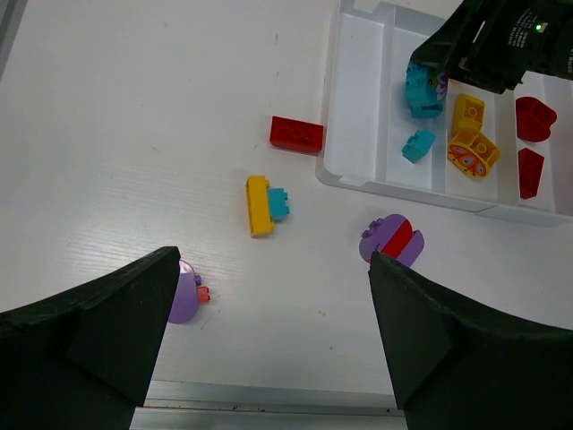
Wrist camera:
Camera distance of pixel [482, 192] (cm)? 47.6
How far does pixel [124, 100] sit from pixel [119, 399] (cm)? 38.7
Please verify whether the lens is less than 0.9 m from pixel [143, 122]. yes
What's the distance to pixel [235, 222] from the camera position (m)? 0.403
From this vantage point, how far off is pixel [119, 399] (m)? 0.099
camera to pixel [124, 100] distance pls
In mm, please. 407
